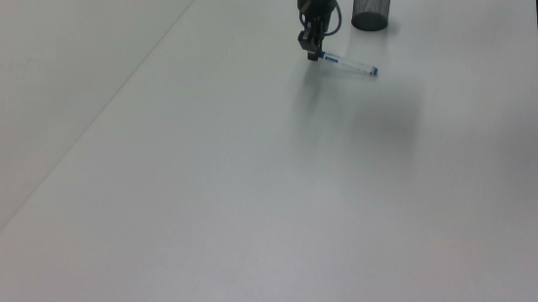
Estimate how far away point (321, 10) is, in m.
1.120
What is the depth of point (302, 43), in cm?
115.8
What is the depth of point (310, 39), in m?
1.138
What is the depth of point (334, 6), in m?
1.134
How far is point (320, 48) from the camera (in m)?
1.235
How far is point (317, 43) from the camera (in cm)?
119.0
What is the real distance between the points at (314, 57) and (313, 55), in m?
0.007
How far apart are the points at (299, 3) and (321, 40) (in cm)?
12.6
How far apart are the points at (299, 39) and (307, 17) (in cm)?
4.6
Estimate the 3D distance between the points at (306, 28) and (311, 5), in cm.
5.2
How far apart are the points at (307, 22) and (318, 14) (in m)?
0.032
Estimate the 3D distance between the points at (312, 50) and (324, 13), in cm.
8.5
